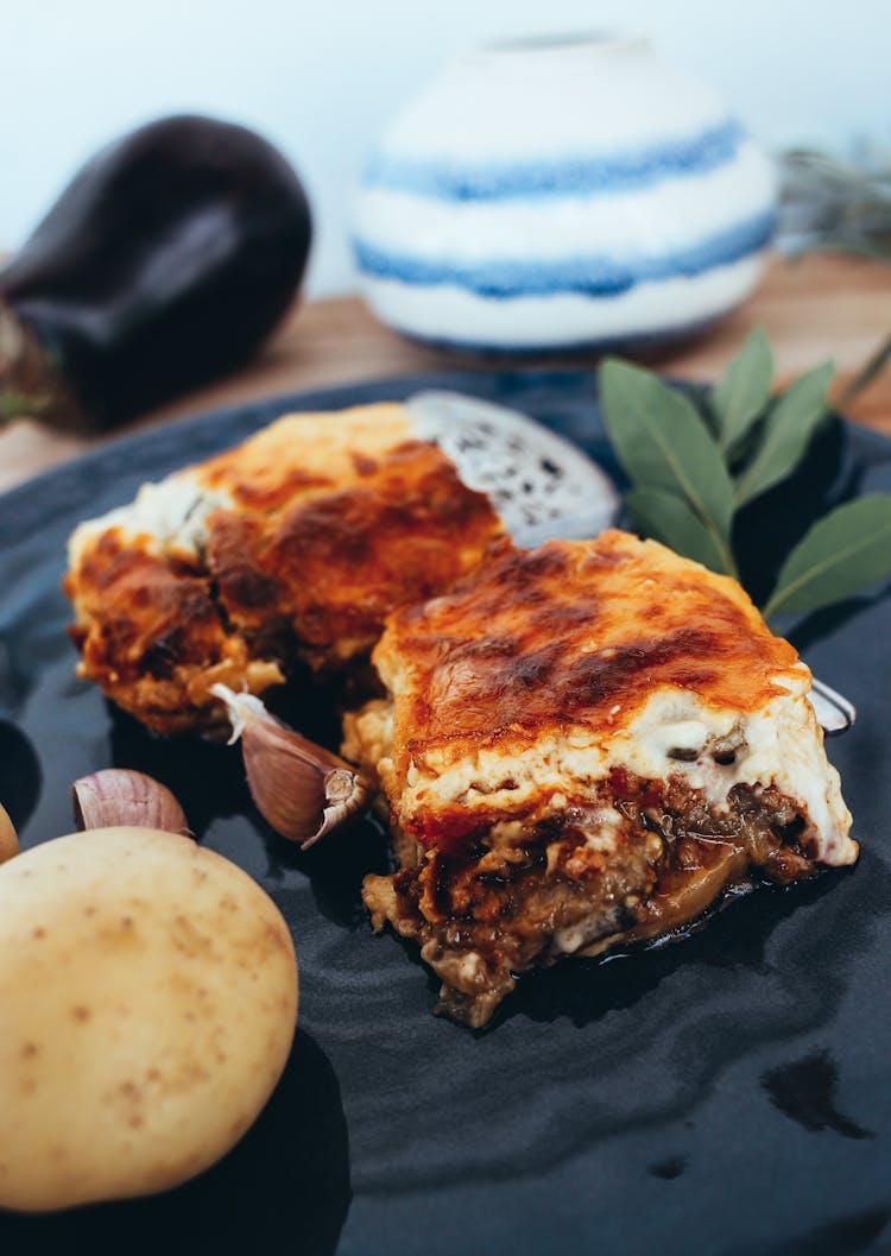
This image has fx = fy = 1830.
How far does the camera sit from the moussaka portion at 585,762?
Answer:
320 millimeters
Of the spot at pixel 318,430 and the papery garlic husk at 292,772, which has the smaller depth?
Answer:
the papery garlic husk at 292,772
Which object, the spot at pixel 36,677 or the spot at pixel 726,1048, has more distance to the camera?
Answer:
the spot at pixel 36,677
Judging from the image, how far is the papery garlic husk at 292,772 from the moussaka portion at 585,762?
Answer:
59 millimeters
depth of the spot at pixel 473,777
Answer:
322 millimeters
How long would a straight line from the spot at pixel 473,777 to the spot at pixel 36,677 be?
Answer:
119 millimeters
